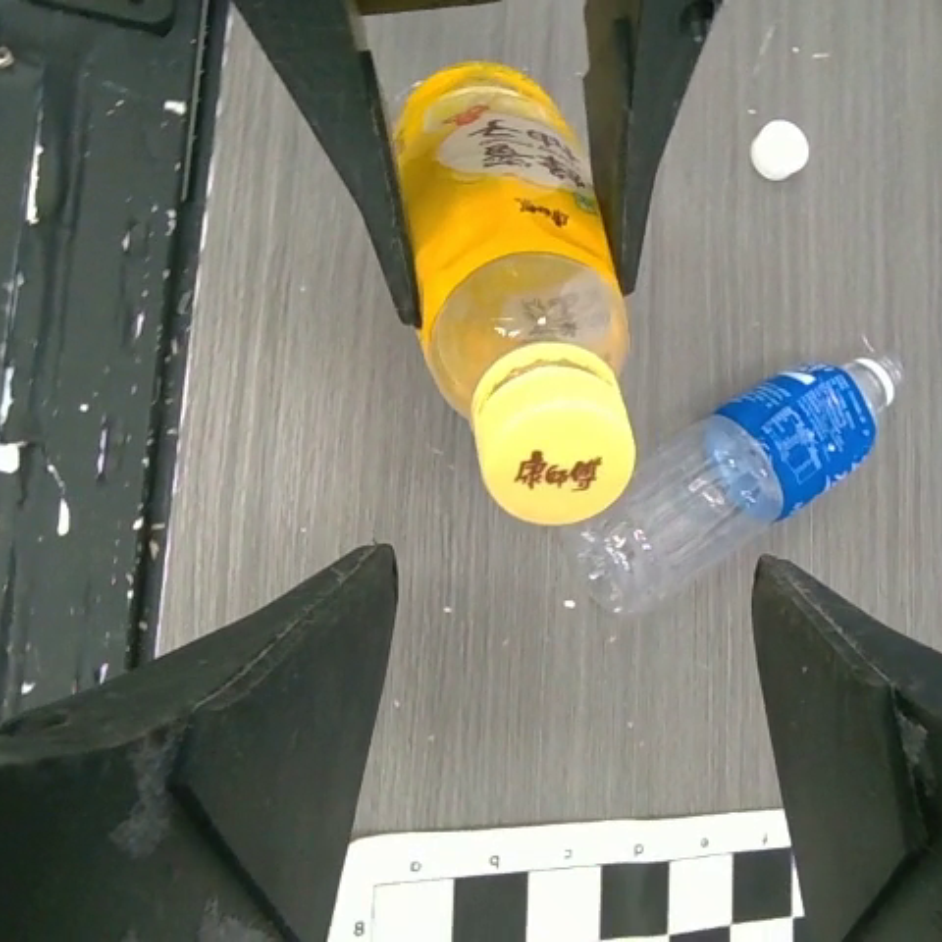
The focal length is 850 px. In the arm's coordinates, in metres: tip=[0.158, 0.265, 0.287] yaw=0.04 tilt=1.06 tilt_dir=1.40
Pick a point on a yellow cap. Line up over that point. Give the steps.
Yellow cap: pixel (554, 458)
Going straight down, the gripper lands at: (384, 582)
Offset right in the image: about -0.001 m
Offset up in the image: about 0.021 m
Image right, in the arm's axes = (cos(yaw), sin(yaw)) = (cos(0.04), sin(0.04)) = (0.999, 0.040)
Image up, in the arm's axes = (-sin(yaw), cos(yaw)) = (-0.040, 0.999)
Move = offset right * image right + offset up * image up = -0.001 * (0.999, 0.040) + 0.021 * (-0.040, 0.999) = (-0.002, 0.021) m
New position = tip + move = (0.158, 0.265) + (-0.002, 0.021) = (0.156, 0.286) m
Distance to move = sqrt((-0.002)^2 + 0.021^2) = 0.021 m
Lined up already (within 0.02 m)? 0.021 >= 0.02, so no
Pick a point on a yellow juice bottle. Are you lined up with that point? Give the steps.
Yellow juice bottle: pixel (505, 218)
Going straight down, the gripper lands at: (384, 582)
Offset right in the image: about -0.002 m
Offset up in the image: about 0.083 m
Image right, in the arm's axes = (cos(yaw), sin(yaw)) = (cos(0.04), sin(0.04)) = (0.999, 0.040)
Image up, in the arm's axes = (-sin(yaw), cos(yaw)) = (-0.040, 0.999)
Move = offset right * image right + offset up * image up = -0.002 * (0.999, 0.040) + 0.083 * (-0.040, 0.999) = (-0.005, 0.083) m
New position = tip + move = (0.158, 0.265) + (-0.005, 0.083) = (0.153, 0.348) m
Distance to move = sqrt((-0.005)^2 + 0.083^2) = 0.083 m
Lined up (within 0.02 m)? 0.083 >= 0.02, so no
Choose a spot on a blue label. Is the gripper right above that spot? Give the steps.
Blue label: pixel (811, 432)
Going straight down, the gripper lands at: (384, 582)
Offset right in the image: about 0.198 m
Offset up in the image: about 0.074 m
Image right, in the arm's axes = (cos(yaw), sin(yaw)) = (cos(0.04), sin(0.04)) = (0.999, 0.040)
Image up, in the arm's axes = (-sin(yaw), cos(yaw)) = (-0.040, 0.999)
Move = offset right * image right + offset up * image up = 0.198 * (0.999, 0.040) + 0.074 * (-0.040, 0.999) = (0.195, 0.082) m
New position = tip + move = (0.158, 0.265) + (0.195, 0.082) = (0.353, 0.347) m
Distance to move = sqrt(0.195^2 + 0.082^2) = 0.212 m
Lined up (within 0.02 m)? 0.212 >= 0.02, so no
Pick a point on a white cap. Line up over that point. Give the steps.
White cap: pixel (780, 148)
Going straight down, the gripper lands at: (384, 582)
Offset right in the image: about 0.213 m
Offset up in the image: about 0.251 m
Image right, in the arm's axes = (cos(yaw), sin(yaw)) = (cos(0.04), sin(0.04)) = (0.999, 0.040)
Image up, in the arm's axes = (-sin(yaw), cos(yaw)) = (-0.040, 0.999)
Move = offset right * image right + offset up * image up = 0.213 * (0.999, 0.040) + 0.251 * (-0.040, 0.999) = (0.203, 0.259) m
New position = tip + move = (0.158, 0.265) + (0.203, 0.259) = (0.361, 0.524) m
Distance to move = sqrt(0.203^2 + 0.259^2) = 0.329 m
Lined up already (within 0.02 m)? 0.329 >= 0.02, so no
